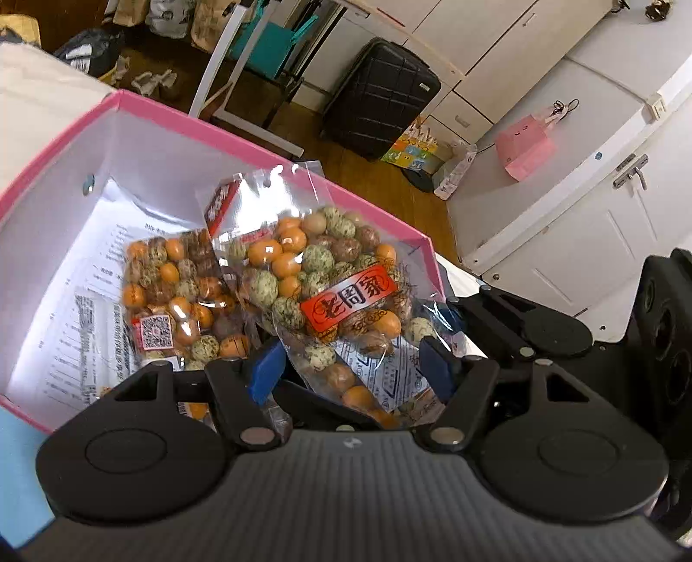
**Question:** The pink box near <181, 121> lands on which side, right or left, if the image is flipped top-to-bottom?
[1] left
[2] right
**Answer:** 1

**Question:** Pulling the pink box near <181, 121> toward the side edge of the photo it's closest to: right or left?
[1] left
[2] right
**Answer:** 1

